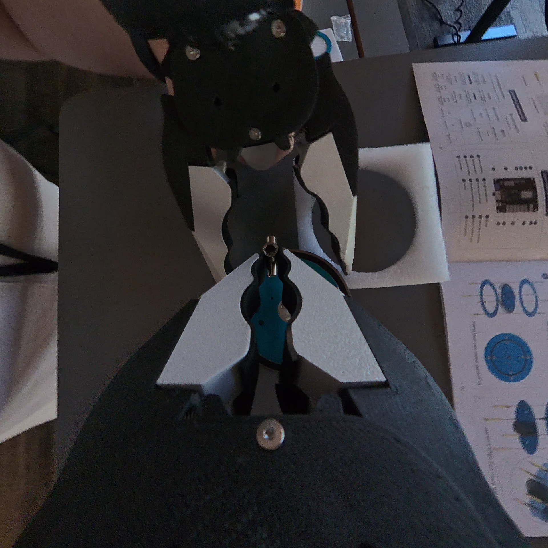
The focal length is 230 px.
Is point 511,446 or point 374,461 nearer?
point 374,461

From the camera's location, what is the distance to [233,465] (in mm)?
45

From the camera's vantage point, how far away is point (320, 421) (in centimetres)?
5.2

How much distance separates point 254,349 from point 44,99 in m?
2.18

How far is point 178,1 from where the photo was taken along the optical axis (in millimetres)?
55

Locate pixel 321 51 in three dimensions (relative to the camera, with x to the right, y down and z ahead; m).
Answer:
(0.160, -0.743, 0.767)

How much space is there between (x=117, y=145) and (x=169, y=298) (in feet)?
0.52

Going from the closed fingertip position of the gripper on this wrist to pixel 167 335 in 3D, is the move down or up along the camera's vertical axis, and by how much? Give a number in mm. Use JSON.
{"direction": "down", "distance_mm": 34}

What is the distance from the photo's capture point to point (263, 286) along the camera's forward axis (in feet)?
0.58

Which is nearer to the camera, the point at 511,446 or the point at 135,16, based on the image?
the point at 135,16

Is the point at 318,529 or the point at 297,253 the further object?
the point at 297,253

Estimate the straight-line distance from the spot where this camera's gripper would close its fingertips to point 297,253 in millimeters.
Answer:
34

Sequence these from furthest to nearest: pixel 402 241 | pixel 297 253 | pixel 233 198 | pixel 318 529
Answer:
1. pixel 402 241
2. pixel 297 253
3. pixel 233 198
4. pixel 318 529

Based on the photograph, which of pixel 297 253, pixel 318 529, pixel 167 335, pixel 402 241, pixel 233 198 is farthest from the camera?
pixel 402 241

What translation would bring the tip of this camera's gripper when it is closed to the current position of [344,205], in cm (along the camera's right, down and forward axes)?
(4.7, -3.1, -0.6)

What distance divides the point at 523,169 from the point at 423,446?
27.0 centimetres

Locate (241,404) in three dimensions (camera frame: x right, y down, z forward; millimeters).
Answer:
(-27, 106, 186)

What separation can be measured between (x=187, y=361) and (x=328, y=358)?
0.04 m

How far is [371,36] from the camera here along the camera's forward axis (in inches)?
31.14

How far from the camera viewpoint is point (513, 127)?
212 mm

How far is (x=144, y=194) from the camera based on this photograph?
0.22m

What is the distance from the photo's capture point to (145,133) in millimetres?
224

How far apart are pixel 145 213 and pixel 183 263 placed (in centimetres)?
6.0

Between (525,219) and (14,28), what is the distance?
18.47 inches

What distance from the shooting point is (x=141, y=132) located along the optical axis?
225 mm

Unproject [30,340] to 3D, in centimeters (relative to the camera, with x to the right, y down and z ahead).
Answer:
(-21.8, 6.0, 20.7)

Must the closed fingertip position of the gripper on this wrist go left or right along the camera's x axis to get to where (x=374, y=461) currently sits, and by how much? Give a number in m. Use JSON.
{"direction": "right", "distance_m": 0.022}
